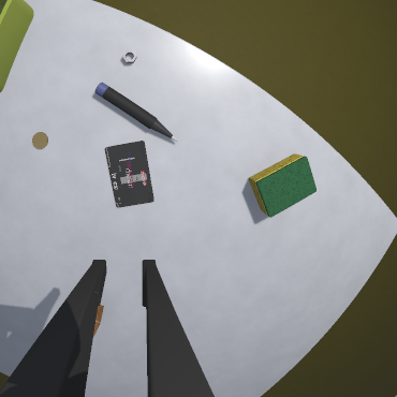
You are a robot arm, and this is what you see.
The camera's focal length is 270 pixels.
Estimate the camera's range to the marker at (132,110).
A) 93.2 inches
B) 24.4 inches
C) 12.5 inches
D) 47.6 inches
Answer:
C
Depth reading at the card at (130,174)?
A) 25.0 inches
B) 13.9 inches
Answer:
B
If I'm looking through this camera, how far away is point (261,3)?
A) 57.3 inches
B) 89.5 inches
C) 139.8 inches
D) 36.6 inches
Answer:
D
